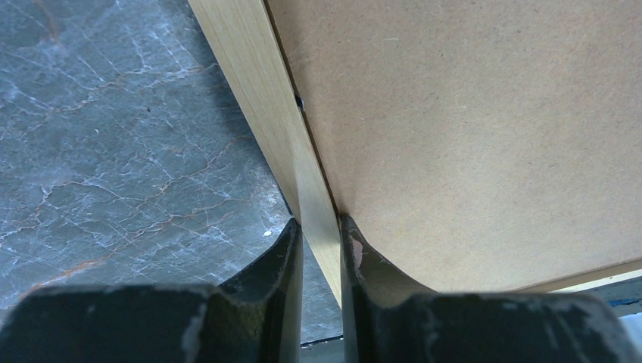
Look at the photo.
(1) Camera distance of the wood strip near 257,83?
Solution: 3.8 in
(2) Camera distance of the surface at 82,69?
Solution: 3.6 in
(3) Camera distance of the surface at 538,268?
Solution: 9.0 in
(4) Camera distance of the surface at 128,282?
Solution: 6.7 in
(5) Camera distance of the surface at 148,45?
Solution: 3.5 in
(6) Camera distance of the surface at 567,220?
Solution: 7.4 in
